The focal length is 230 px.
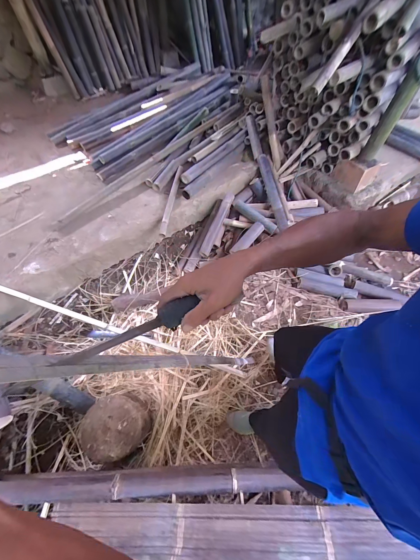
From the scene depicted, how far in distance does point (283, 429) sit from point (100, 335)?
109.0 centimetres

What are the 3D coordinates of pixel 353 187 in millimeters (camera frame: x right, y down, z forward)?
(1060, -685, 1724)

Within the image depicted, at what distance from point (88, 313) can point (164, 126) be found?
1.612 meters

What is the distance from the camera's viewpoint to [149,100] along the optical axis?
2.083 meters

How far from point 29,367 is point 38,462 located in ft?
3.866

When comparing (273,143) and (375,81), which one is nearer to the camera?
(375,81)

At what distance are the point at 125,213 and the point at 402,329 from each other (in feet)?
5.113

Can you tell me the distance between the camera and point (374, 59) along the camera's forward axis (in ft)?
4.190

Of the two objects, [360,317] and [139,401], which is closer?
[139,401]

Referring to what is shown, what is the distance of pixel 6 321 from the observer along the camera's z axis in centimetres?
129.8

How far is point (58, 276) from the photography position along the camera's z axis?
1376mm

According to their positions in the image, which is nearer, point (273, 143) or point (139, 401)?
point (139, 401)

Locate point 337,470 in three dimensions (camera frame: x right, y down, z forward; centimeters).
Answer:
(20.4, 30.6, 37.5)

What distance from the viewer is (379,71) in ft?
4.116

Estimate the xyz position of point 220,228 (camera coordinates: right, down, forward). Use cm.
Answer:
(7.7, -37.5, 170.4)

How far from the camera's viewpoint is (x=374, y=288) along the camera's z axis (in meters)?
1.533

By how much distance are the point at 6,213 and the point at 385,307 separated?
246.0 cm

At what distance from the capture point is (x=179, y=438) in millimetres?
1110

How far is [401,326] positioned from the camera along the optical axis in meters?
0.287

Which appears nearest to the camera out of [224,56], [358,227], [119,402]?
[358,227]

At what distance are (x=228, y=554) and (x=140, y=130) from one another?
2436 millimetres

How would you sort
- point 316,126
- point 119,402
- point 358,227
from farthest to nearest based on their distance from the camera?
point 316,126, point 119,402, point 358,227

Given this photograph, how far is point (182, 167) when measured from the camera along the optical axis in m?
1.697
